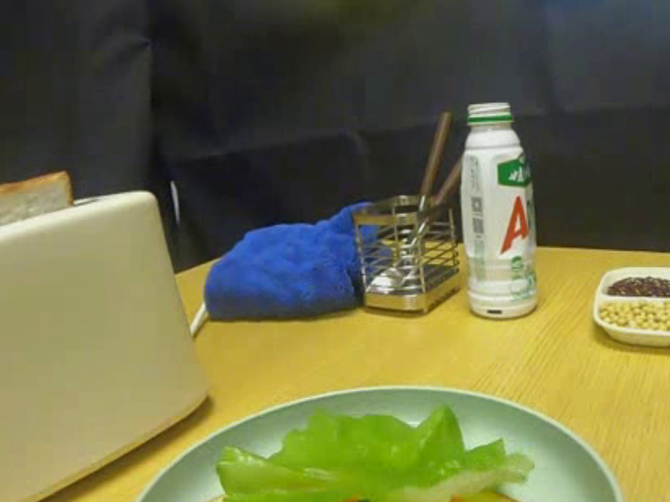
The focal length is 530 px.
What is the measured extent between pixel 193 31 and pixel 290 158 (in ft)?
1.428

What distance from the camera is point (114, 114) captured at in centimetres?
113.2

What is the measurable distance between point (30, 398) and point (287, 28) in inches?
32.41

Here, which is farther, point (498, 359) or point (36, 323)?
point (498, 359)

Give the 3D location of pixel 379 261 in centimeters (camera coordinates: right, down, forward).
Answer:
(4.3, 1.2, 52.2)

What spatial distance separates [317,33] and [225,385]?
69.1 centimetres

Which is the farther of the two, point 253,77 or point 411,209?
point 253,77

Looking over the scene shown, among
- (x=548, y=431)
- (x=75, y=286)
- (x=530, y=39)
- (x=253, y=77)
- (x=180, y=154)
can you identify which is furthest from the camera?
(x=180, y=154)

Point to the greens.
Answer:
(367,468)

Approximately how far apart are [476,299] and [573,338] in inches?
4.10

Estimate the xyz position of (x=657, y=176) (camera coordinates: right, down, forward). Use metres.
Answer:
(0.379, -0.110, 0.549)

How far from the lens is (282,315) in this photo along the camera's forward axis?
0.533m

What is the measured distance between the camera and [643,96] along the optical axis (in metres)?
0.533

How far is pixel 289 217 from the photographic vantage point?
96.7cm

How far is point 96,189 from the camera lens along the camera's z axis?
111.9 cm

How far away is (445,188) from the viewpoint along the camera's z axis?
20.64 inches

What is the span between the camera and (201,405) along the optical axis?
36.6 centimetres

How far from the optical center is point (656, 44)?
0.503 m
